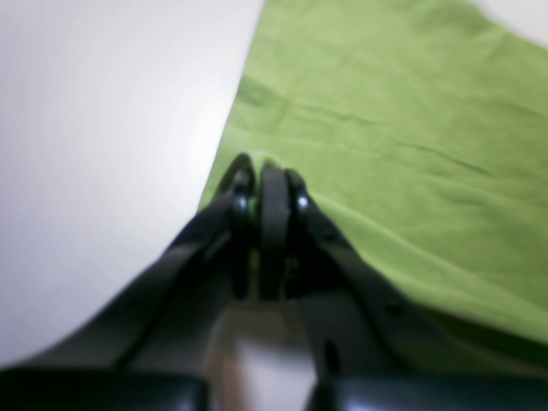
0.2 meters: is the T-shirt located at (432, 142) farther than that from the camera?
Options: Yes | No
Yes
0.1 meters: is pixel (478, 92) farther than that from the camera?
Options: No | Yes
Yes
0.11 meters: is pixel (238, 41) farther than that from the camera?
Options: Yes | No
Yes
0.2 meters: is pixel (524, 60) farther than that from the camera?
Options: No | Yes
Yes
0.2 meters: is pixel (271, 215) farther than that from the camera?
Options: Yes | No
No
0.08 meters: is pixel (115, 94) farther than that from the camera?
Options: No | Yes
Yes
